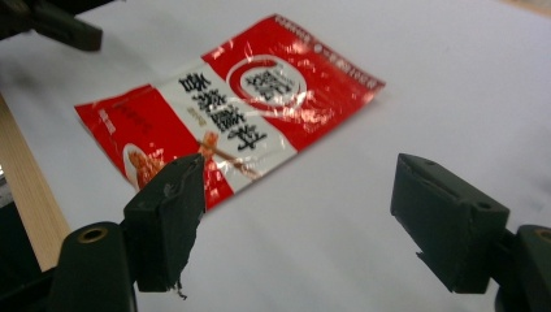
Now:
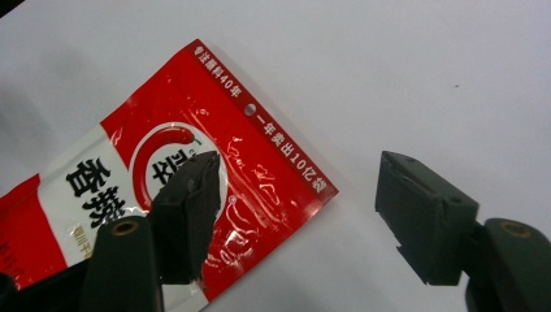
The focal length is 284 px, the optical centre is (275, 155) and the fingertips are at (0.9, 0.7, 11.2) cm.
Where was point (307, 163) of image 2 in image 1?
[361, 73]
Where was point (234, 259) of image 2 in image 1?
[311, 126]
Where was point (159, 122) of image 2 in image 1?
[248, 56]
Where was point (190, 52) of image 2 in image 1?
[271, 19]
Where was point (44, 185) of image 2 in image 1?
[160, 85]
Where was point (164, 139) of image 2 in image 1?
[253, 64]
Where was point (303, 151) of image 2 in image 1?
[357, 66]
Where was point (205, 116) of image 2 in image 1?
[285, 52]
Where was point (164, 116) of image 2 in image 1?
[252, 52]
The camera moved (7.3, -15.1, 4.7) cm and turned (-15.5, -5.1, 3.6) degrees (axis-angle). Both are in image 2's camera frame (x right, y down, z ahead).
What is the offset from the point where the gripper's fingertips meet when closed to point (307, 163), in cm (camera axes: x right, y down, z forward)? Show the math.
Match in image 1: (361, 73)
Lens distortion: small
Without the rotation = (361, 73) rotated by (15.5, 5.1, -3.6) degrees = (394, -32)
Shift in y = -32 − 163 = -195 px
Pixels from centre = -32 − 155 = -187 px
Depth = (focal length × move down − pixels from centre × move ahead) / shift = (284 × (-15.1) − (-187) × 4.7) / (-195) = (-4288.4 − (-878.9)) / (-195) = -3409.5 / (-195) = 17.5 cm
Right of the camera = (x − centre x) × depth / focal length = (307 − 275) × 17.5 / 284 = 2.0 cm
Down from the camera = (y − centre y) × depth / focal length = (163 − 155) × 17.5 / 284 = 0.5 cm
Offset = (right, down, depth) − fingertips = (2.0, 0.5, 17.5) − (0.9, 0.7, 11.2) = (1.1, -0.2, 6.3) cm
Would closing now pinch that exact spot? no
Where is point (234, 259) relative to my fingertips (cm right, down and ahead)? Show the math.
Match in image 1: (311, 126)
Lens distortion: small
Without the rotation = (311, 126) rotated by (15.5, 5.1, -3.6) degrees = (336, 40)
Shift in y = 40 − 259 = -219 px
Pixels from centre = 40 − 155 = -115 px
Depth = (focal length × move down − pixels from centre × move ahead) / shift = (284 × (-15.1) − (-115) × 4.7) / (-219) = (-4288.4 − (-540.5)) / (-219) = -3747.9 / (-219) = 17.1 cm
Right of the camera = (x − centre x) × depth / focal length = (234 − 275) × 17.1 / 284 = -2.5 cm
Down from the camera = (y − centre y) × depth / focal length = (259 − 155) × 17.1 / 284 = 6.3 cm
Offset = (right, down, depth) − fingertips = (-2.5, 6.3, 17.1) − (0.9, 0.7, 11.2) = (-3.4, 5.6, 5.9) cm
Would closing now pinch that exact spot? no
